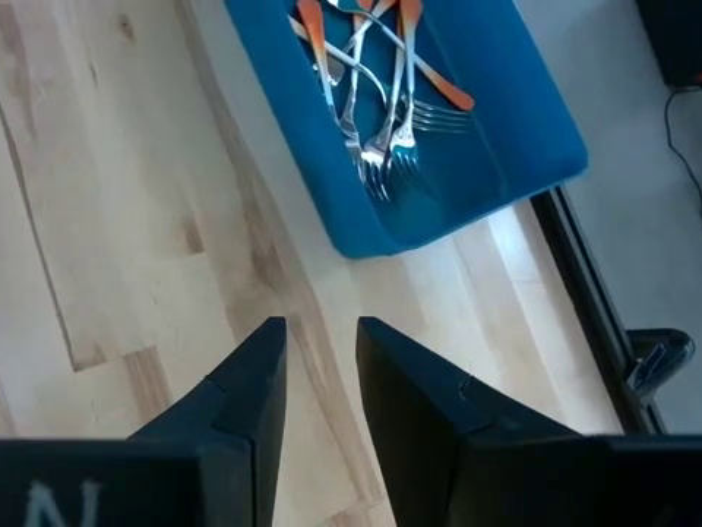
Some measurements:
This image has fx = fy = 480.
**Question:** In the wrist camera image, what side-to-side and up-down translation aligns the tool tip with the blue bin seen at (509, 132)?
(A) left 16.1 cm and up 2.0 cm
(B) right 16.1 cm and up 2.0 cm
**Answer:** (B)

**Question:** how far do I still have to push forward to be even with the blue bin seen at (509, 132)
(A) 242.2 cm
(B) 118.6 cm
(C) 58.1 cm
(D) 28.4 cm
**Answer:** (D)

